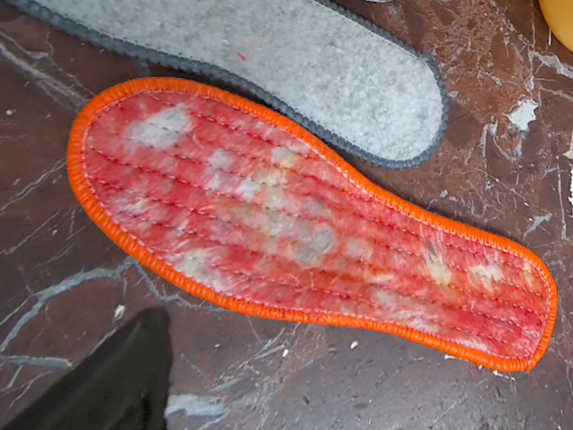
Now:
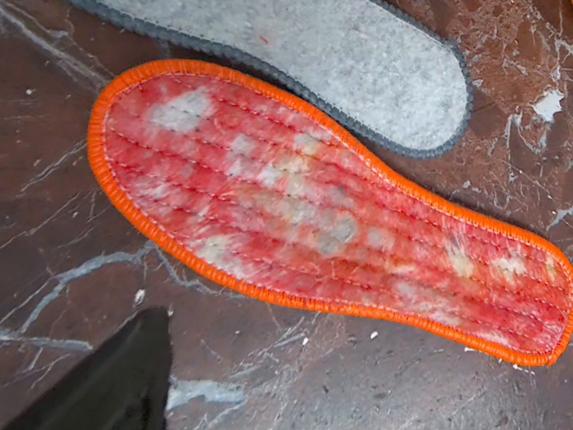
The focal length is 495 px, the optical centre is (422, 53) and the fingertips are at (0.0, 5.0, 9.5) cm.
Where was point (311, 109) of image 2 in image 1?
[288, 123]
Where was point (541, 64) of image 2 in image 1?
[515, 74]
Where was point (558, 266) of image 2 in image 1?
[536, 272]
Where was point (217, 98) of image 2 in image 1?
[195, 114]
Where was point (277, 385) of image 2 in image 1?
[258, 397]
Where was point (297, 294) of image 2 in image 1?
[276, 305]
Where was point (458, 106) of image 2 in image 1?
[434, 117]
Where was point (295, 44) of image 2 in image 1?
[272, 60]
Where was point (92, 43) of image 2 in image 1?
[71, 63]
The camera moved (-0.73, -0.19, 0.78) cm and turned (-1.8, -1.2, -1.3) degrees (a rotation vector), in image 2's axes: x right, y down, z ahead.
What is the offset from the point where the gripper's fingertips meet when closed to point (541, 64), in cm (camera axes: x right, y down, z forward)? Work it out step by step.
Same point in image 1: (515, 74)
Lens distortion: small
With the camera's turn undone = (515, 74) rotated by (1.8, 1.2, 1.3) degrees = (525, 61)
Disparity in x = 525 - 541 = -16 px
Pixels from centre = 525 - 422 = 103 px
Depth = (focal length · move right - pixels from centre · move ahead) / disparity = (495 · (-0.73) - 103 · 0.78) / (-16) = (-361.35 - 80.34) / (-16) = -441.69 / (-16) = 27.6 cm
Right of the camera = (x - centre x) · depth / focal length = (541 - 422) · 27.6 / 495 = 6.6 cm
Down from the camera = (y - centre y) · depth / focal length = (64 - 53) · 27.6 / 495 = 0.6 cm
From the fingertips = (right, down, depth) - fingertips = (6.6, 0.6, 27.6) - (0.0, 5.0, 9.5) = (6.6, -4.4, 18.1) cm
Is that point where the fingertips would close? no
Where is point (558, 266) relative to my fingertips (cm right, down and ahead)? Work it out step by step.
Same point in image 1: (536, 272)
Lens distortion: small
With the camera's turn undone = (536, 272) rotated by (1.8, 1.2, 1.3) degrees = (541, 257)
Disparity in x = 541 - 558 = -17 px
Pixels from centre = 541 - 422 = 119 px
Depth = (focal length · move right - pixels from centre · move ahead) / disparity = (495 · (-0.73) - 119 · 0.78) / (-17) = (-361.35 - 92.82) / (-17) = -454.17 / (-17) = 26.7 cm
Right of the camera ≈ 7.3 cm
Down from the camera ≈ 10.8 cm
From the fingertips = (right, down, depth) - fingertips = (7.3, 10.8, 26.7) - (0.0, 5.0, 9.5) = (7.3, 5.8, 17.2) cm
Is that point where the fingertips would close? no
